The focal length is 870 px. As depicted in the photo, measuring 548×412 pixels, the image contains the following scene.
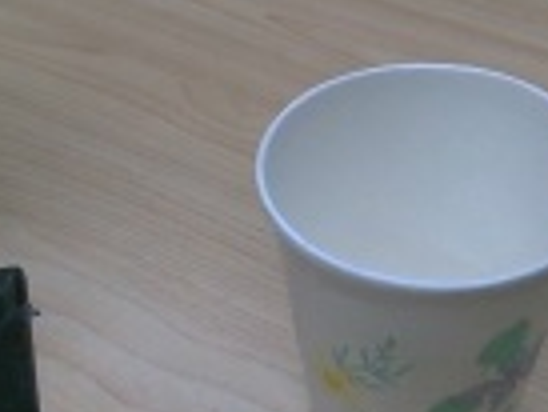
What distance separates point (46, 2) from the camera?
16.19 inches

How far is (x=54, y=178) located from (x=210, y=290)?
3.23 inches

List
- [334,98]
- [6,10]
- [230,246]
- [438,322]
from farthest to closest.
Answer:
1. [6,10]
2. [230,246]
3. [334,98]
4. [438,322]

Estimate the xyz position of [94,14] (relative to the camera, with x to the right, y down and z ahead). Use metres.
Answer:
(-0.081, -0.086, 0.400)

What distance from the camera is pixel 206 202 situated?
0.970ft

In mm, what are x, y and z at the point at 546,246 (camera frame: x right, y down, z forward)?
(63, 9, 198)

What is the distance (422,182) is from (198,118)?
140 mm

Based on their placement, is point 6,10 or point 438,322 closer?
point 438,322

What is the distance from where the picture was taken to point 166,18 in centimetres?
39.5

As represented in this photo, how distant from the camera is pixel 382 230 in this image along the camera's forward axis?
0.216 m

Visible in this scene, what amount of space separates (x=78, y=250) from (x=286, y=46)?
0.455ft

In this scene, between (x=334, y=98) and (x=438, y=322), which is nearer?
(x=438, y=322)

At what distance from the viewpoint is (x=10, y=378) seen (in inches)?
3.42

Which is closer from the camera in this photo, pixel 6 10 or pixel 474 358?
pixel 474 358

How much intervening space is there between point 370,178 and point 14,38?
232 mm

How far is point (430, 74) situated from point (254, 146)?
12.3cm

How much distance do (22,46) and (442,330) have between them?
0.276m

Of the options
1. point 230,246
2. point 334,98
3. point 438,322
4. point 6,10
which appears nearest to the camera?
point 438,322

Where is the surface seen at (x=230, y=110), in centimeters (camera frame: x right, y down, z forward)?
(-1.6, -3.6, 33.6)

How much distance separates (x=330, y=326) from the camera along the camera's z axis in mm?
174

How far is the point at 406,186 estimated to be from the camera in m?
0.214

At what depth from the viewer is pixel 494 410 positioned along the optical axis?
0.189 meters

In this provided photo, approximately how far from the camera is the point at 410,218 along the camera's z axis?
0.217 metres
